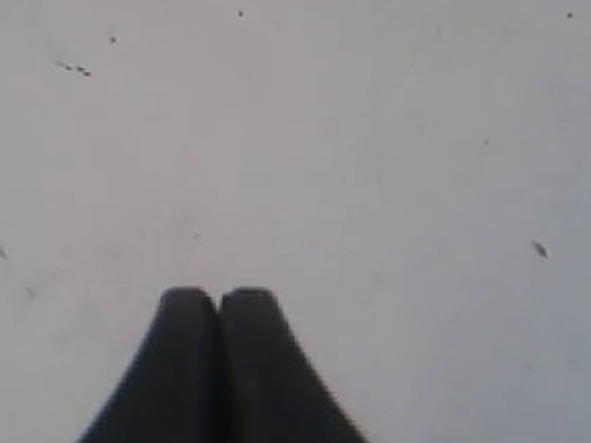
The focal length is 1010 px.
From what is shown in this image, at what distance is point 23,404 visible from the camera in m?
0.246

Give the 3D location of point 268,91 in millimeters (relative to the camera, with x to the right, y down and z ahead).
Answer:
(-8, -38, 299)

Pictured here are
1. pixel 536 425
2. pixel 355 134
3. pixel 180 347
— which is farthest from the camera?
pixel 355 134

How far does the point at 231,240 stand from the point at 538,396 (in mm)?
83

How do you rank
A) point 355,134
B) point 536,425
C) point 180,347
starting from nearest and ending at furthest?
1. point 180,347
2. point 536,425
3. point 355,134

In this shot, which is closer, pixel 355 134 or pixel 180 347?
pixel 180 347

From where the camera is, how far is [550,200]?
0.270 meters

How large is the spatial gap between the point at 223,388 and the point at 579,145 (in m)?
0.205

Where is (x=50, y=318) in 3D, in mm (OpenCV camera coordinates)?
(-62, 25, 259)

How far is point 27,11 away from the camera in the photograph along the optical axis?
327mm

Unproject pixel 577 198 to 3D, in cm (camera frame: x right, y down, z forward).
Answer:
(7.2, -0.6, 27.0)

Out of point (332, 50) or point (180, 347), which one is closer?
point (180, 347)

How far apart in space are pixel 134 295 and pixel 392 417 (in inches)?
2.76

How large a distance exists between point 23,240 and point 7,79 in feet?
0.208

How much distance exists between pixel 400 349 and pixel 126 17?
0.144m

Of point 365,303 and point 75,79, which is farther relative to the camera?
point 75,79

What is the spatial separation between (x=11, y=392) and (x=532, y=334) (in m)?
0.125

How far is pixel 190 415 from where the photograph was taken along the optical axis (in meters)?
0.091

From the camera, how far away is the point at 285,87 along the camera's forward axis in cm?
29.9

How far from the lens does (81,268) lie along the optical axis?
0.875 ft

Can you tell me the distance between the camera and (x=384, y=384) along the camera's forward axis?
0.801 ft

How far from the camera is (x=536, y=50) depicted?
0.987ft

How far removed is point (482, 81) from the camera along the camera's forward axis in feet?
0.969
